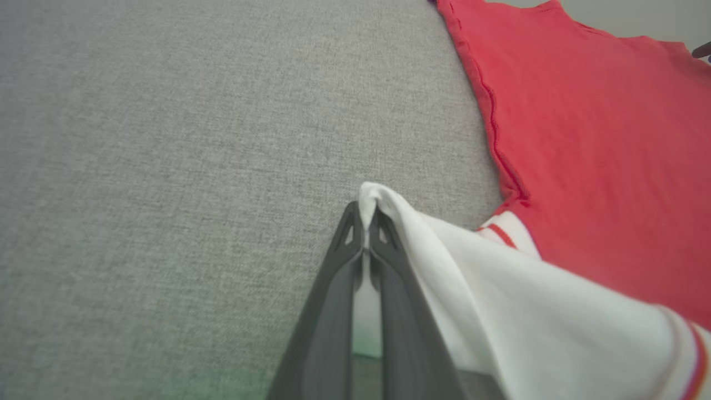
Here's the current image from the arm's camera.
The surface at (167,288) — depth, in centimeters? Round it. The distance between the lens and the surface at (167,288) is 9 centimeters.
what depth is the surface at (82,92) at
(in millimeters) Measured from the camera, the surface at (82,92) is 129 millimeters away.
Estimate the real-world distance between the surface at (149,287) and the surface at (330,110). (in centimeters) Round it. The surface at (149,287) and the surface at (330,110) are 11 centimeters apart.
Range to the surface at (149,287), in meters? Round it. Looking through the camera, the surface at (149,287) is about 0.09 meters away.
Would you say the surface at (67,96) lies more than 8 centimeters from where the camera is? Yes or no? Yes.
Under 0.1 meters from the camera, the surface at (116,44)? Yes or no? No.
